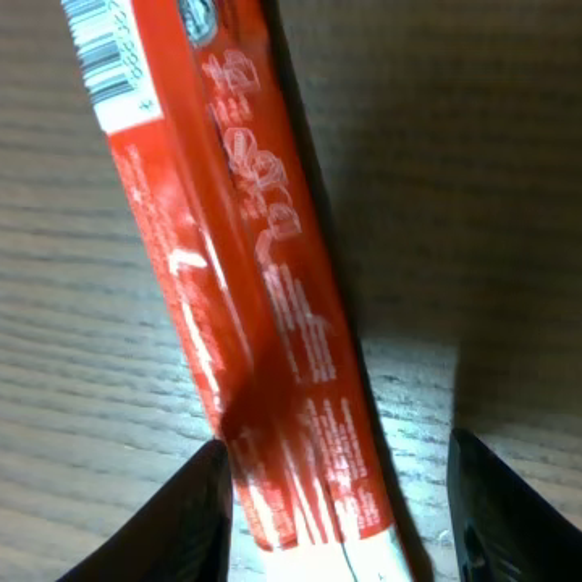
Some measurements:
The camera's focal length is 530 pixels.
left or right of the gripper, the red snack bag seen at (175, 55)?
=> Left
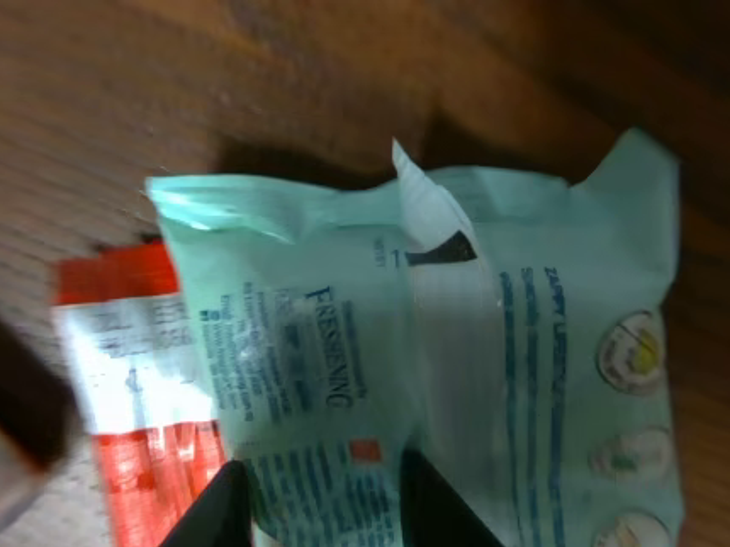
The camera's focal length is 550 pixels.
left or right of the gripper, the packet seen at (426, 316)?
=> Right
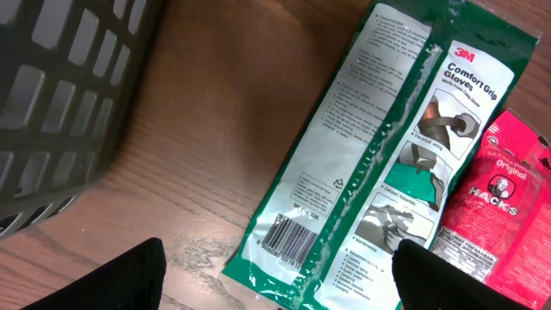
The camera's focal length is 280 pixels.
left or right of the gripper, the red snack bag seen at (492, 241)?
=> Right
